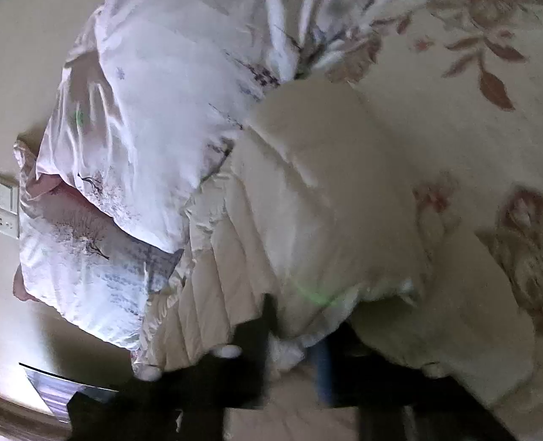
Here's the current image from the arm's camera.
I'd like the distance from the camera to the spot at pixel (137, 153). Around 30.4 centimeters
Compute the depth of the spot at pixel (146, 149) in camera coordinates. Around 29.9 centimeters
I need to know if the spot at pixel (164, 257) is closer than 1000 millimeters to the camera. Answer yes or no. Yes
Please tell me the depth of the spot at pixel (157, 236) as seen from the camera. Around 38.8 centimeters
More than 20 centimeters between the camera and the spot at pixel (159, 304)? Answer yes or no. Yes
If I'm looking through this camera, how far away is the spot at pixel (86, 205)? Around 39.3 centimeters
